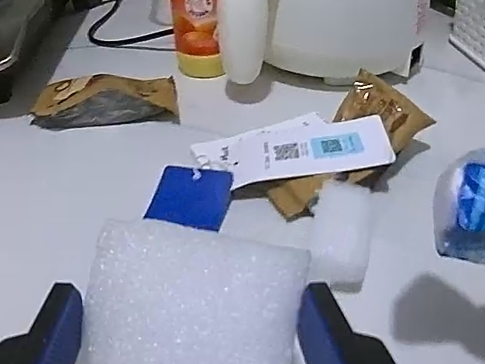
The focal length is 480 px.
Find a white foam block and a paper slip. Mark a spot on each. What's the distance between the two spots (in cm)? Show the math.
White foam block: at (191, 314), depth ≈ 11.3 cm
Paper slip: at (286, 150), depth ≈ 29.3 cm
Gap across the image ≈ 7.8 cm
Depth gap = 29.3 - 11.3 = 18.0 cm
Straight-line distance = √(gap across the image² + depth gap²) = √(7.8² + 18.0²) = 19.6 cm
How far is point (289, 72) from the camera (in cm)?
41.8
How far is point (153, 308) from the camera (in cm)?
11.5
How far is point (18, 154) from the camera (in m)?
0.358
